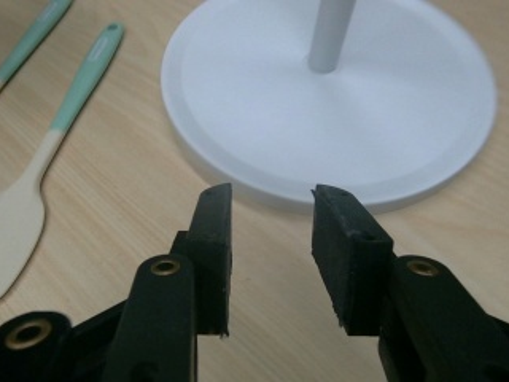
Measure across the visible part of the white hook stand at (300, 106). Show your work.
Physical size ≈ 19.3 cm
Edges: (166, 106), (495, 106)
Apparent size = 495 - 166 = 329 px
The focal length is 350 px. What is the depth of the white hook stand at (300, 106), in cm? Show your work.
Depth = focal length * physical size / apparent size = 350 * 19.3 / 329 = 20.5 cm
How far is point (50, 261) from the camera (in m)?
0.172
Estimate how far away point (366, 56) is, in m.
0.226
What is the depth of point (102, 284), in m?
0.166
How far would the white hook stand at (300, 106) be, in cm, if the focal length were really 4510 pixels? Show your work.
Depth = focal length * physical size / apparent size = 4510 * 19.3 / 329 = 264.6 cm
